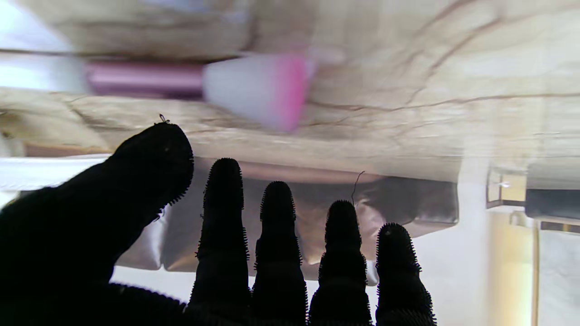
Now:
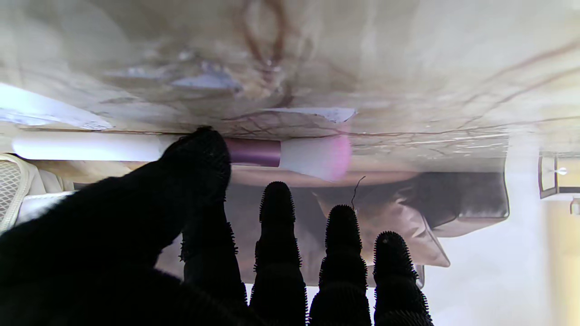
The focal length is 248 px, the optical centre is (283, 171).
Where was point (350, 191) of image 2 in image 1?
[318, 188]
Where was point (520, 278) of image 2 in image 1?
[464, 279]
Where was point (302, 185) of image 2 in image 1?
[272, 178]
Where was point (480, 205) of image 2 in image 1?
[435, 210]
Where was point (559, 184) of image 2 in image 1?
[502, 197]
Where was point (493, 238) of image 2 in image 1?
[443, 242]
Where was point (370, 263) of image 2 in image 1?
hidden
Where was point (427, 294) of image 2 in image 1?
hidden
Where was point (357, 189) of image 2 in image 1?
[325, 187]
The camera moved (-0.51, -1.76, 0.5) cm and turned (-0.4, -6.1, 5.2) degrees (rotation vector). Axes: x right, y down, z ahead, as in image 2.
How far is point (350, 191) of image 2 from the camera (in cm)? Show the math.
Same point in image 1: (318, 188)
Lens distortion: small
With the camera's turn undone = (318, 188) rotated by (0.4, 6.1, -5.2) degrees = (347, 182)
Parallax in y = 182 - 191 = -9 px, too small to triangulate
Estimated depth ≈ 48.3 cm
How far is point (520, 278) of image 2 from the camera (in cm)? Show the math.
Same point in image 1: (464, 279)
Lens distortion: small
With the camera's turn undone = (464, 279) rotated by (0.4, 6.1, -5.2) degrees = (518, 267)
Parallax in y = 267 - 278 = -11 px
Pixels from centre = 267 - 171 = 96 px
Depth = (focal length × move down - pixels from centre × move ahead) / parallax = (248 × (-1.76) - 96 × 0.5) / (-11) = (-436.48 - 48) / (-11) = -484.48 / (-11) = 44.0 cm
